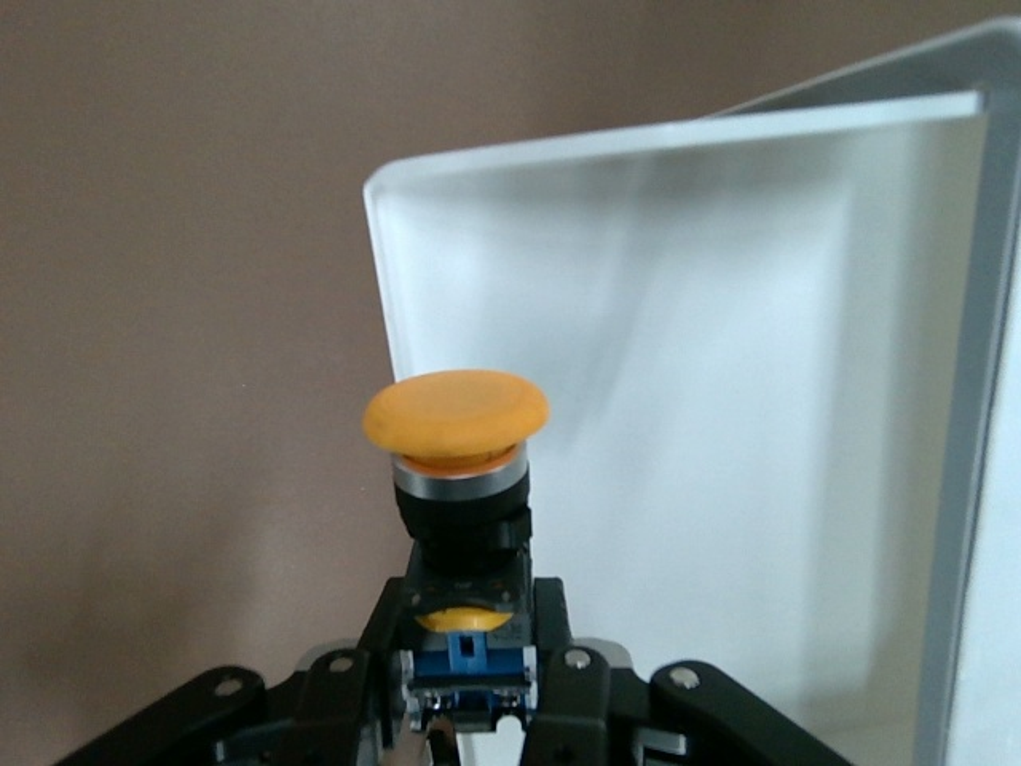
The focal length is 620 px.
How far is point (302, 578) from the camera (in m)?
0.47
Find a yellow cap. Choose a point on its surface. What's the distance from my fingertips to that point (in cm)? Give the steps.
Where the fingertips would meet: pixel (473, 610), depth ~ 16.4 cm
Yellow cap: pixel (455, 418), depth ~ 12.5 cm
Forward = object depth - fingertip depth = 12.5 - 16.4 = -3.9 cm
Right of the fingertips ~ -0.1 cm
Down from the fingertips ~ -5.3 cm
Total distance = sqrt(forward**2 + right**2 + down**2) = sqrt((-3.9)**2 + (-0.1)**2 + (-5.3)**2) = 6.6 cm
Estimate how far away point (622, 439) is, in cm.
22.9
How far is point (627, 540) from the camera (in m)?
0.25
